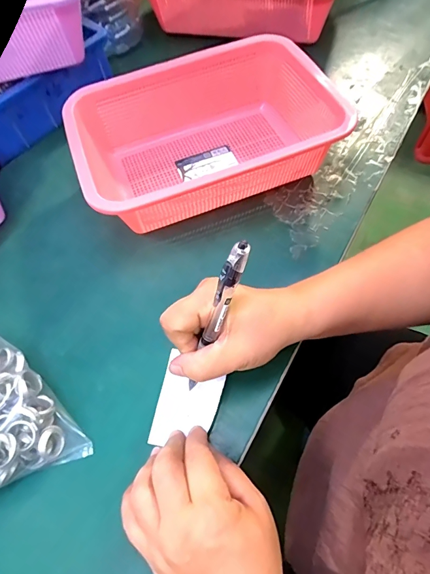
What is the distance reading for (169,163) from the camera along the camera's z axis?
1.419ft

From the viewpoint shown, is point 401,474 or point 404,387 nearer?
point 401,474

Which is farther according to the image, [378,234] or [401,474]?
[378,234]

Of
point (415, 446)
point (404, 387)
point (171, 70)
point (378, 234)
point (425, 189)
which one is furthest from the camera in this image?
point (425, 189)

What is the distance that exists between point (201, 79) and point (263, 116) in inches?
3.40

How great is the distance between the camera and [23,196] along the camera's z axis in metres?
0.433

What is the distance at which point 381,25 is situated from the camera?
1.757 feet

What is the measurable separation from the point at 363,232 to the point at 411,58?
0.676 m

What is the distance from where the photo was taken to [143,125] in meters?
0.450

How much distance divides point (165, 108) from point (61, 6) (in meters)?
0.139

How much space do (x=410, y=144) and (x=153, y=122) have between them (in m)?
1.228

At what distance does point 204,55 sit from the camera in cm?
42.7

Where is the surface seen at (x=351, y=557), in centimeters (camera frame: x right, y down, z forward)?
(9.1, 17.9, 24.4)

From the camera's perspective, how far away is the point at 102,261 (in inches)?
14.56

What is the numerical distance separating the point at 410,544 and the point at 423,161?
1.484m

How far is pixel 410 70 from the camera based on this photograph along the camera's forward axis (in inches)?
19.03

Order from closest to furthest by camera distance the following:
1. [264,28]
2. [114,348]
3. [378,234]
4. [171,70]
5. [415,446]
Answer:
1. [415,446]
2. [114,348]
3. [171,70]
4. [264,28]
5. [378,234]

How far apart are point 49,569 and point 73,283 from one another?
22.7 centimetres

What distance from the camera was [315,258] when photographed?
1.173 ft

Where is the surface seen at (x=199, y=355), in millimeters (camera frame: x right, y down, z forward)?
(-11, 48, 258)

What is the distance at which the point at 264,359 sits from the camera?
0.265 meters

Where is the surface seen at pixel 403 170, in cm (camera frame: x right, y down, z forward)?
(68.8, -42.3, 134.6)

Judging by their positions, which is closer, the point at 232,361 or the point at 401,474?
the point at 401,474
